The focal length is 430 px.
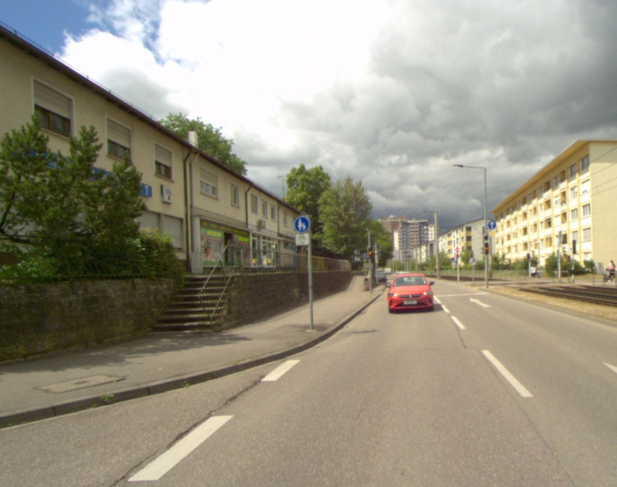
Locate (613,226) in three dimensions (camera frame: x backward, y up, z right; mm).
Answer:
(-39776, 2057, 32064)

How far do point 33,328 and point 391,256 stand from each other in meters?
70.4

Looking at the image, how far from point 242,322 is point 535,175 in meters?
56.6

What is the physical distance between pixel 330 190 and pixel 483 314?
4299 cm

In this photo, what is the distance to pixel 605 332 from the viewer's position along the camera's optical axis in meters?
8.60

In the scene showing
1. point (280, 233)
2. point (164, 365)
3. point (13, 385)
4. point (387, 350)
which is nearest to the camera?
point (13, 385)

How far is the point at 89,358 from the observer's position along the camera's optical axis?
9196 millimetres

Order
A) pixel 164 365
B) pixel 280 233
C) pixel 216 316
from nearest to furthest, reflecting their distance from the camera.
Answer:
pixel 164 365, pixel 216 316, pixel 280 233

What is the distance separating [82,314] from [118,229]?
1.92 metres

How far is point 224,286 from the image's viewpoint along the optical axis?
13430 millimetres

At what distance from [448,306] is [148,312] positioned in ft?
38.3

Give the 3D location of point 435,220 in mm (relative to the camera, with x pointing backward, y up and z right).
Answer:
(-59530, 3353, 18305)

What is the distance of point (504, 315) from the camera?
1302cm

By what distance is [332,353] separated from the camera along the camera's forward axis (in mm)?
9248

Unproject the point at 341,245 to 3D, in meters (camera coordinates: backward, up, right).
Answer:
(-47.28, -0.22, 3.99)

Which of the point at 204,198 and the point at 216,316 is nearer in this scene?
the point at 216,316

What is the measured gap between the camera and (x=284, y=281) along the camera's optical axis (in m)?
19.1

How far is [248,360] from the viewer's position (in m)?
8.33

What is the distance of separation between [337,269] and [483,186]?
1317 cm

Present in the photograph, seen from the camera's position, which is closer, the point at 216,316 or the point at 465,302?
the point at 216,316

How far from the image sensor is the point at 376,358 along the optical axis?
8294 mm

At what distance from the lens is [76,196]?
9562 mm

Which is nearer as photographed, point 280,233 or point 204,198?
point 204,198
